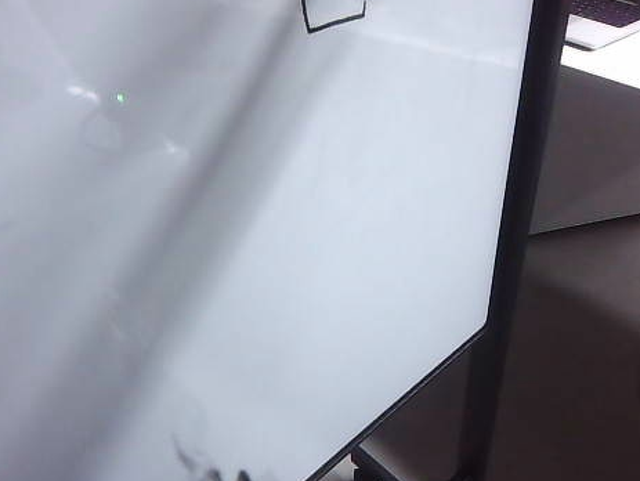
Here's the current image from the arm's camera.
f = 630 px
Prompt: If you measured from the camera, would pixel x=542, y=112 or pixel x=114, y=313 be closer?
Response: Pixel x=114, y=313 is closer to the camera.

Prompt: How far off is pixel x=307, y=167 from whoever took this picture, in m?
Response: The depth is 0.419 m.

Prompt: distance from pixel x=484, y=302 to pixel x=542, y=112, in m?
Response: Around 0.233 m.

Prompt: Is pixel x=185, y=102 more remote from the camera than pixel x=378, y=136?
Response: No.

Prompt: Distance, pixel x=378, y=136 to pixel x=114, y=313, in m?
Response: ~0.226 m

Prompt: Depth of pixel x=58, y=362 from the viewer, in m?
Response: 0.341 m or so.

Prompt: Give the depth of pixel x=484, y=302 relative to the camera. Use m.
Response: 0.734 m.

